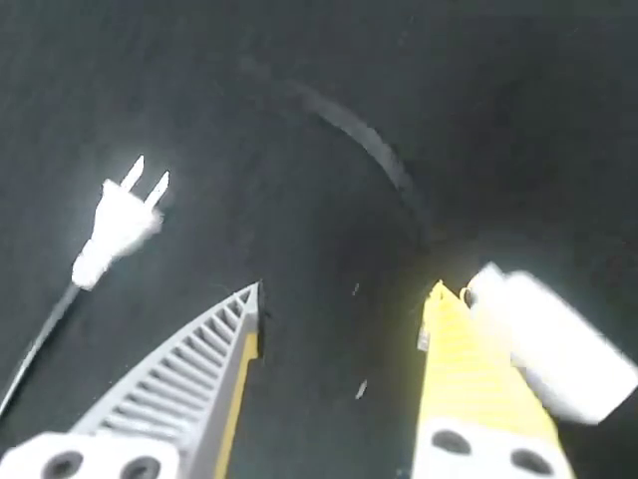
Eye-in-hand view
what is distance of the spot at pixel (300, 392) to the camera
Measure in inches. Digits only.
6.9

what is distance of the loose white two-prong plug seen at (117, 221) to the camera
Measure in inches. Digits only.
7.1

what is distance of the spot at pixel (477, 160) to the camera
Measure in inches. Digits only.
7.4

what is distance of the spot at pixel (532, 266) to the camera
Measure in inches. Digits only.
7.0

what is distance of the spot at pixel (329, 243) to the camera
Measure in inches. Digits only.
7.3

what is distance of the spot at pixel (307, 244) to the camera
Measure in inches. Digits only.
7.3

